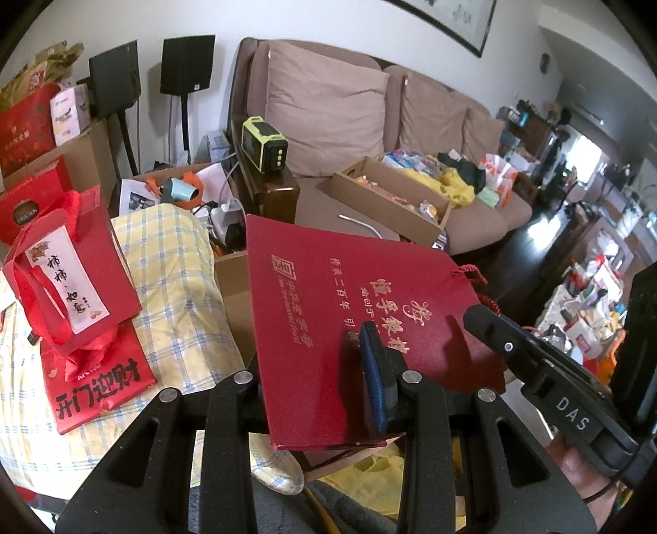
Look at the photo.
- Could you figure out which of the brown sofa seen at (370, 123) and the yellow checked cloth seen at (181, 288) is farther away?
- The brown sofa.
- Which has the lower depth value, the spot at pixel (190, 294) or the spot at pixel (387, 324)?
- The spot at pixel (387, 324).
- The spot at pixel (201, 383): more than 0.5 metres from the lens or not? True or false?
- False.
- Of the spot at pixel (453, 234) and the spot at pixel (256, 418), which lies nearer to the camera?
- The spot at pixel (256, 418).
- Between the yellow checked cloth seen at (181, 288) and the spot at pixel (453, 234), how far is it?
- 0.898 metres.
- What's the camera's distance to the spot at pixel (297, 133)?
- 0.769 metres.
